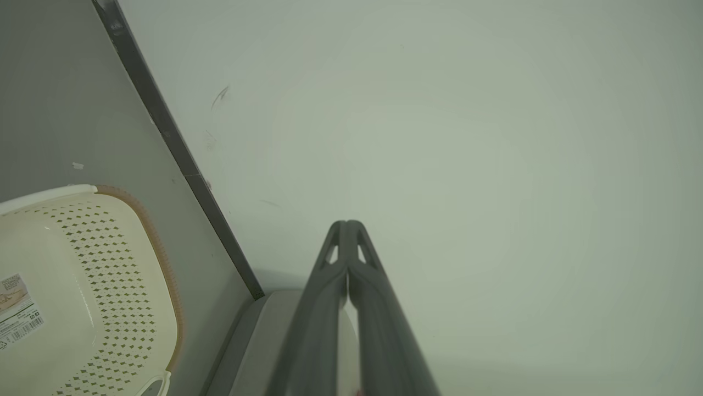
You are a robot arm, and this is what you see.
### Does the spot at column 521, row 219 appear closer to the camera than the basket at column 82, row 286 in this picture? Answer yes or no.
No.

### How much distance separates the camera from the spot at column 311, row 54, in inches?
17.7 in.

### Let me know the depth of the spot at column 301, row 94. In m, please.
0.492 m.

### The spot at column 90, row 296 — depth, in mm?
385 mm.

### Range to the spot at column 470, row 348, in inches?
34.9 in.

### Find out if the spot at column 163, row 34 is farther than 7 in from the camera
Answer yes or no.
Yes.

